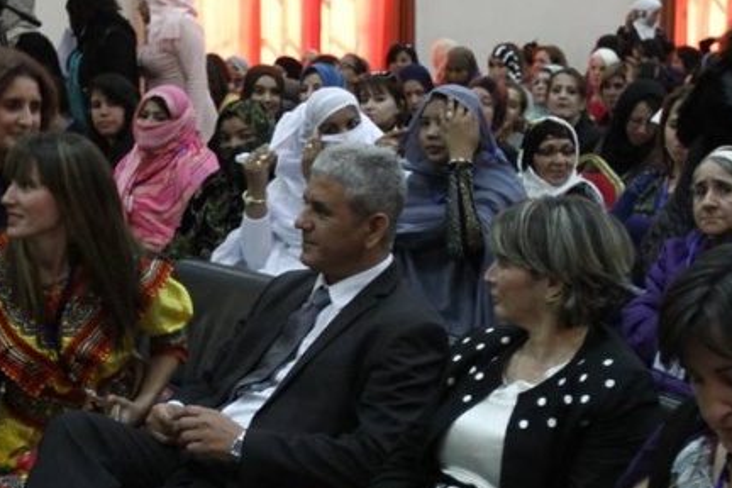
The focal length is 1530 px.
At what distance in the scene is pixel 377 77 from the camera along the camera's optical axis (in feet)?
22.7

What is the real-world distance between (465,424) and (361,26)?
8.64 metres

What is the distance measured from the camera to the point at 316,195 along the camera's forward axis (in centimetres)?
291

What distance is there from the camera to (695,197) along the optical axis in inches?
140

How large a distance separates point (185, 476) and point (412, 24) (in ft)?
27.6

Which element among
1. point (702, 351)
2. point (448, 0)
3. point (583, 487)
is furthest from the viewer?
point (448, 0)

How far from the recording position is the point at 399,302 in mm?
2879

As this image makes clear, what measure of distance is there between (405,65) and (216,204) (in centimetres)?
431

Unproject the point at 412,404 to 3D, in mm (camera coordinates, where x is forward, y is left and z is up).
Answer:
(2773, -84, -289)

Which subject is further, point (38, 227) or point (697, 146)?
point (697, 146)

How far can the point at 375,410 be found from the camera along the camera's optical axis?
277 cm

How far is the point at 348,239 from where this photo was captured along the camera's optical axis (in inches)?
115

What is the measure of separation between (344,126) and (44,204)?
2.08 m

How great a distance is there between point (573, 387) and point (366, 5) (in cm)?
882

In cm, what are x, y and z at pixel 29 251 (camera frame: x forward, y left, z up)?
(298, 66, -1)

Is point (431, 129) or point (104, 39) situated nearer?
point (431, 129)

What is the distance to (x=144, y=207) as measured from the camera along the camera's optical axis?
208 inches

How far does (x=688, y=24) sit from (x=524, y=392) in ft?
34.4

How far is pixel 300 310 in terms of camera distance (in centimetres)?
305

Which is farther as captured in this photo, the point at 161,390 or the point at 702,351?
the point at 161,390

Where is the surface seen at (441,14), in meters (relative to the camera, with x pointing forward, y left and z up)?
(11.37, -0.55, 1.69)

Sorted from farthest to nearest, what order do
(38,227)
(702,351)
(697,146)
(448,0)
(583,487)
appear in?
(448,0), (697,146), (38,227), (583,487), (702,351)

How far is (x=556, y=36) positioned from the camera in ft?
39.3
